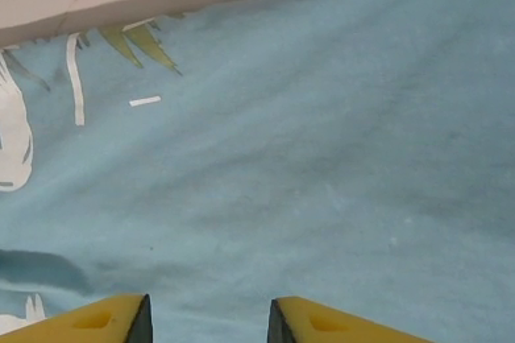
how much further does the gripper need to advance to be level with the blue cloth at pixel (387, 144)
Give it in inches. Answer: 3.5 in more.
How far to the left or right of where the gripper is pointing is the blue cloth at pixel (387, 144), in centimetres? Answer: Probably 6.1 cm to the right.
